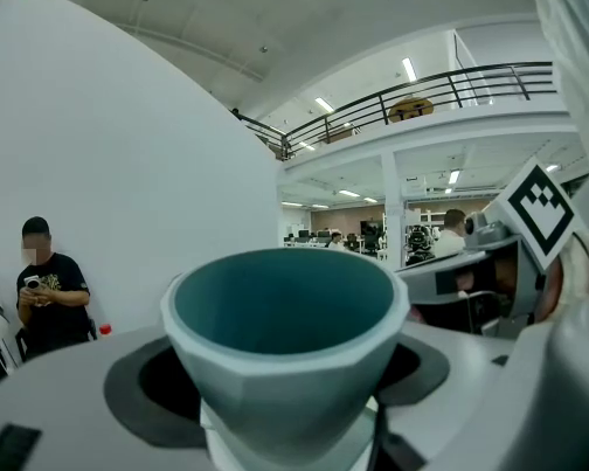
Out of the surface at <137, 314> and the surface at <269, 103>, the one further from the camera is the surface at <269, 103>.
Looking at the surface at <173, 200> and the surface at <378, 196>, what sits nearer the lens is the surface at <173, 200>.
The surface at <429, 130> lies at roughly 2.19 metres from the camera.
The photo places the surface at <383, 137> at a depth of 2.66 metres.
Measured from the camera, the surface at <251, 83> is 4.69 metres away.
